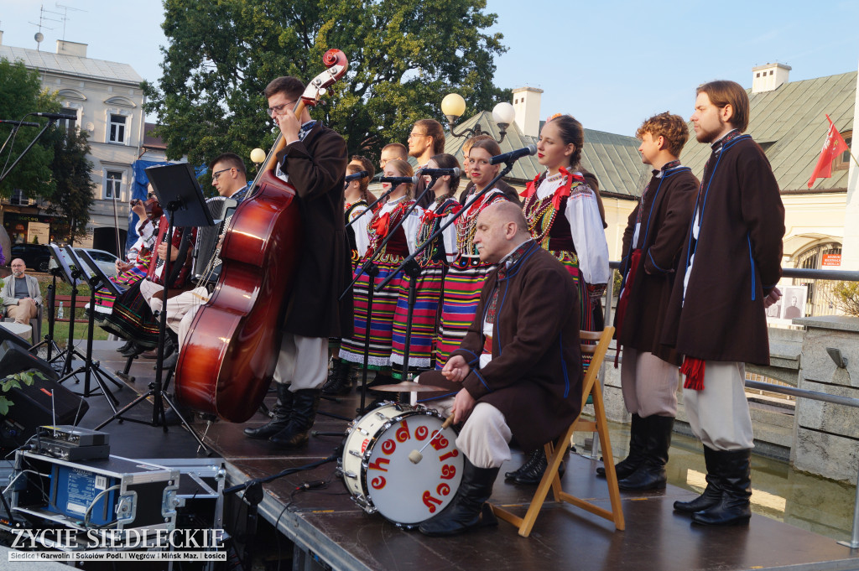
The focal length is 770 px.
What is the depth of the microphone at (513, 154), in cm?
421.5
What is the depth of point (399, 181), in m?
5.059
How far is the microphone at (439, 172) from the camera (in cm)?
458.6
